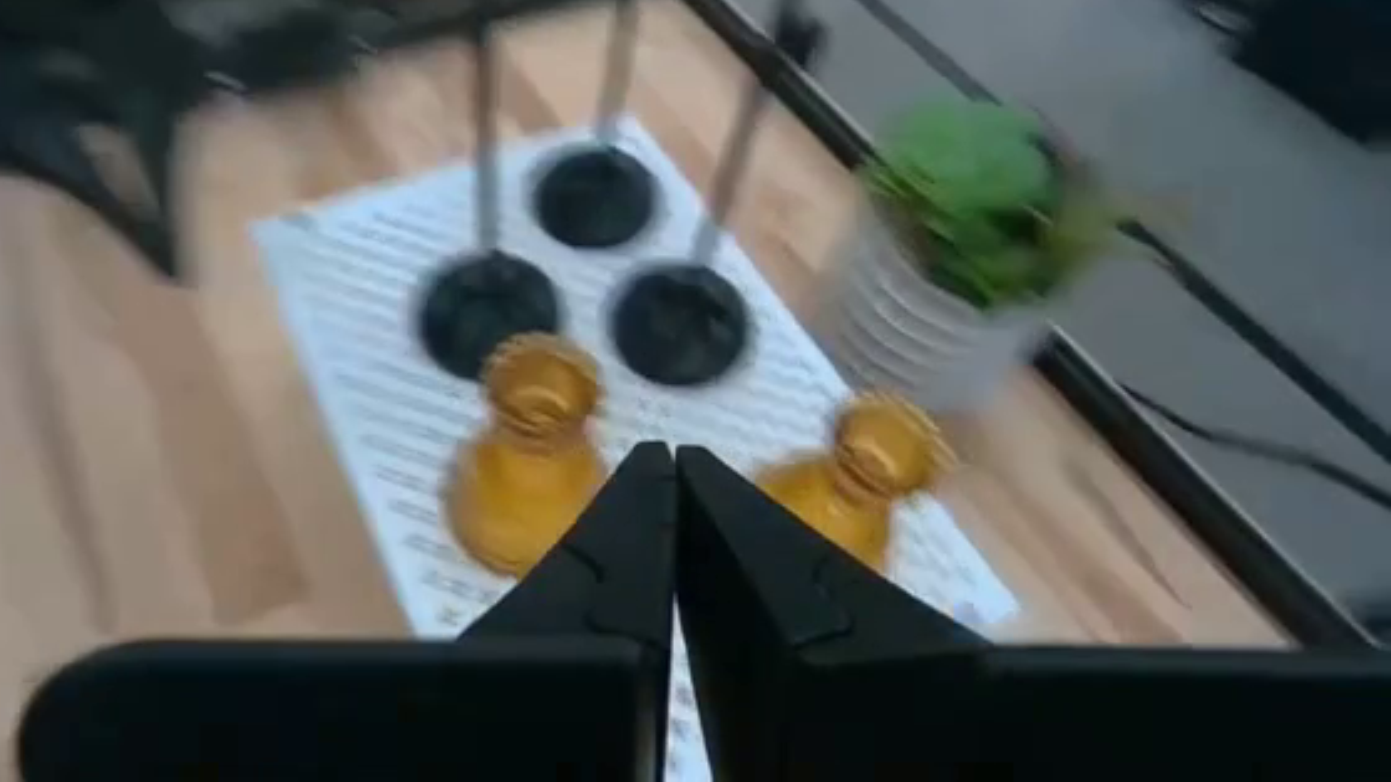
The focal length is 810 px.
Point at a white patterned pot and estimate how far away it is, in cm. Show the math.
Position in the image: (912, 343)
Endpoints: (825, 280), (1005, 377)
Size in pixels = √((1005 − 825)² + (377 − 280)²) = 204 px
Actual size ≈ 12.0 cm
Distance from the camera = focal length × actual size / size in pixels = 810 × 12.0 / 204 = 47.6 cm
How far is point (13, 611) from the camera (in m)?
0.414
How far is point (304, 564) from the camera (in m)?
0.441
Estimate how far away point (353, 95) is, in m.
0.653
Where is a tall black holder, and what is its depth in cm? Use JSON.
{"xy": [488, 296], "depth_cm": 36.4}
